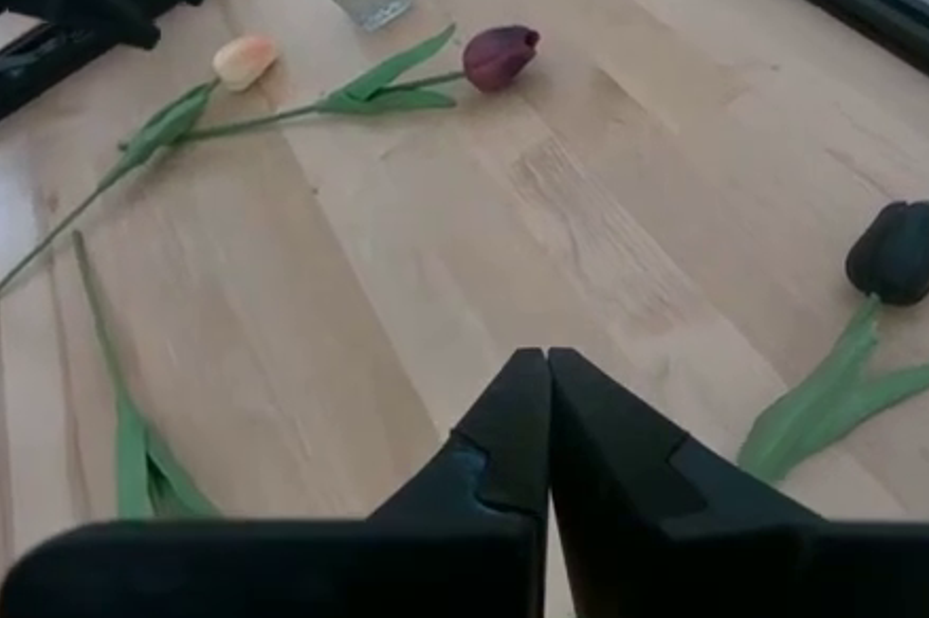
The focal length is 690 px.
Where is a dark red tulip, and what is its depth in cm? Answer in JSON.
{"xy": [498, 51], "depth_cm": 40.3}
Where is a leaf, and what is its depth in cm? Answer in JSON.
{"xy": [405, 60], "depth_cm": 42.7}
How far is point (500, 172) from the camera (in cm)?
39.4
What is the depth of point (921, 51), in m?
0.334
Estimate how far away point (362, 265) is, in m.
0.392
